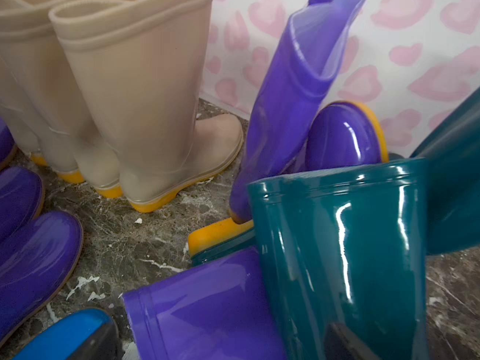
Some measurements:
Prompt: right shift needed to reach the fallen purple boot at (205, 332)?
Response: No.

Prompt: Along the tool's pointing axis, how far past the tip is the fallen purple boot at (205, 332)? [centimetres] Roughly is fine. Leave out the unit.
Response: 7

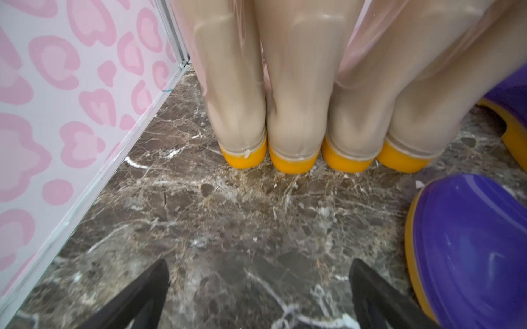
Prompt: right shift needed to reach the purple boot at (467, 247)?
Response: Yes.

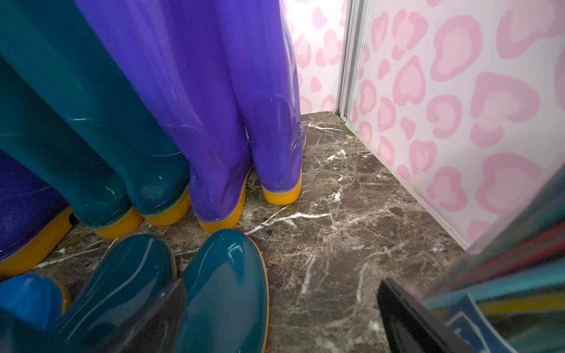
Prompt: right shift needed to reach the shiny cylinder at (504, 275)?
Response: Yes.

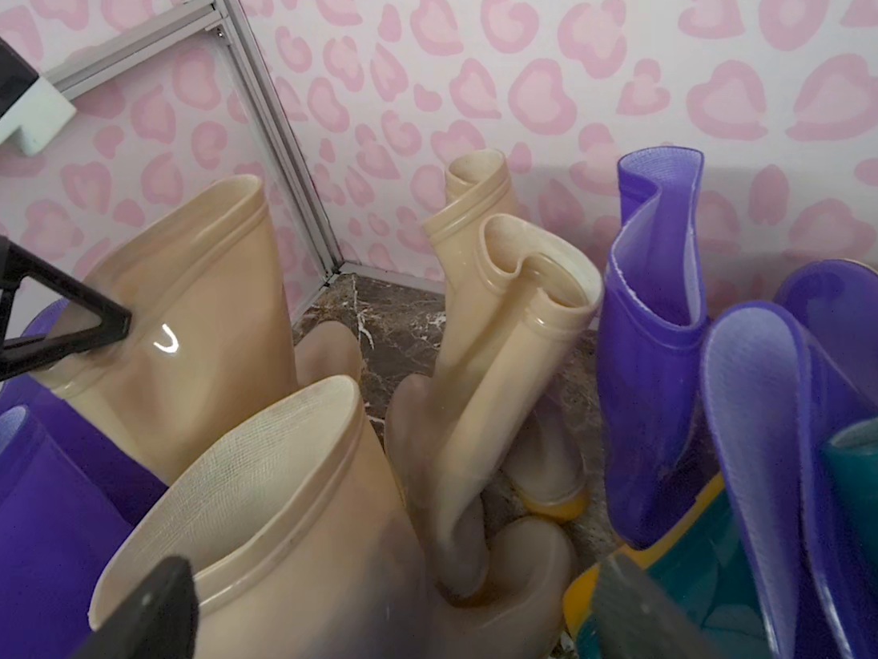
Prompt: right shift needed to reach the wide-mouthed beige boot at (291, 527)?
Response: No.

